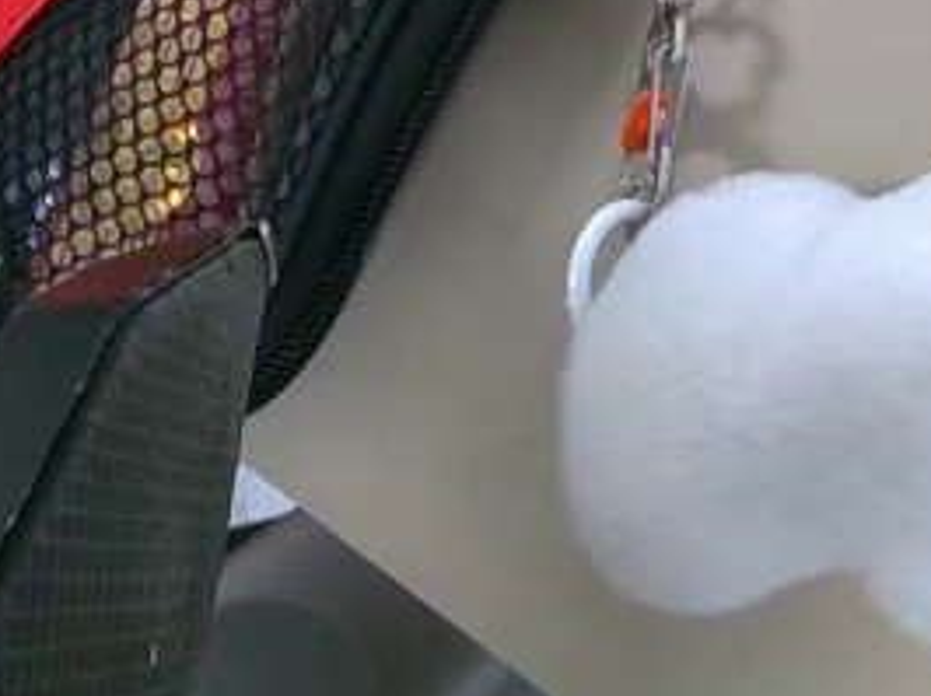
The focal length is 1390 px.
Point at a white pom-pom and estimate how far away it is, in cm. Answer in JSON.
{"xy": [922, 389], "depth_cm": 15.9}
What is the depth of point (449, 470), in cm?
20.5
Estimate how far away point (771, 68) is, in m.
0.199
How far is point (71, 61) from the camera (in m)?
0.203
